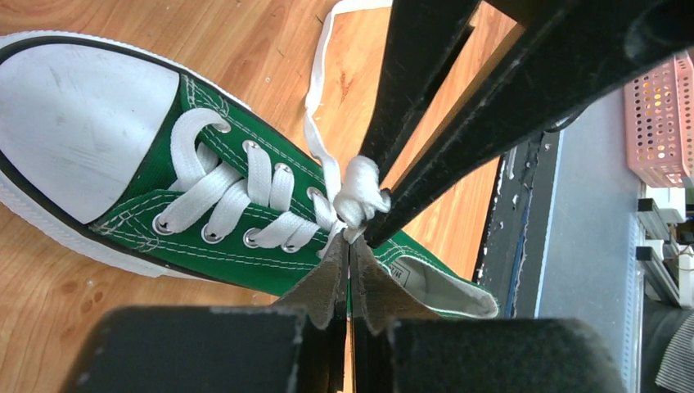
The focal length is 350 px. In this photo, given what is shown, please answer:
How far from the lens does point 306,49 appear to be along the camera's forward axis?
23.5 cm

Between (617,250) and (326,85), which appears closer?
(326,85)

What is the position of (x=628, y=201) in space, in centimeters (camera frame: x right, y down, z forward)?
(54.8, 0.2, 69.7)

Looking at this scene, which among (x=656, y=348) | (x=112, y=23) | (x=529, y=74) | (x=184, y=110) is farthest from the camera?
(x=656, y=348)

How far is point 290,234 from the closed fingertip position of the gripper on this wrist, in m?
0.026

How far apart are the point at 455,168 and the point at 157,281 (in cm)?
15.5

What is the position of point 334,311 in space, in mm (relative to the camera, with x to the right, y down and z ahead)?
(-4, 23, 75)

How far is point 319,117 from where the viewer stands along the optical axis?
9.37 inches

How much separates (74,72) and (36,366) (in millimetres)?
116

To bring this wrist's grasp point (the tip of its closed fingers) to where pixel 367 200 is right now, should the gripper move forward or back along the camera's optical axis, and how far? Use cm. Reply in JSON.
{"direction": "back", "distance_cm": 5.8}

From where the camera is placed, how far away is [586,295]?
51.3cm

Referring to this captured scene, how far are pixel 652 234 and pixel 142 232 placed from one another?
38.06 inches

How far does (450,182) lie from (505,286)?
1.097 ft

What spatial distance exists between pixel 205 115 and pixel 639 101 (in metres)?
0.872

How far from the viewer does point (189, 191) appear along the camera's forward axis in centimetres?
13.4

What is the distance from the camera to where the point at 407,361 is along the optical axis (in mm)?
32

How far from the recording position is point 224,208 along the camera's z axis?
142mm

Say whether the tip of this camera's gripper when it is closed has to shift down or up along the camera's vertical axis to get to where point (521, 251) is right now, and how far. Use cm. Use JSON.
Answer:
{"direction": "down", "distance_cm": 4.1}

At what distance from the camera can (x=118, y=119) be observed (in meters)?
0.128

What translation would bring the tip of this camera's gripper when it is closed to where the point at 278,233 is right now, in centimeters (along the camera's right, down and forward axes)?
(-3.0, -0.3, 0.0)

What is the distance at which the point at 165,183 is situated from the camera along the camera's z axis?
13.5 centimetres

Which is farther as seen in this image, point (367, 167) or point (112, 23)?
point (112, 23)

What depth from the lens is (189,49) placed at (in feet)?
0.614

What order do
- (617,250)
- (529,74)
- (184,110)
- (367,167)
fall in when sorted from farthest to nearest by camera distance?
1. (617,250)
2. (184,110)
3. (367,167)
4. (529,74)

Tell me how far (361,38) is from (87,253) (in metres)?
0.223

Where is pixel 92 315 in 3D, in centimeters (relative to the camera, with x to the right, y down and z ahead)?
(-11.4, 5.0, 15.2)

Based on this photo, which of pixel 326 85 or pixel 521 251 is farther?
pixel 521 251
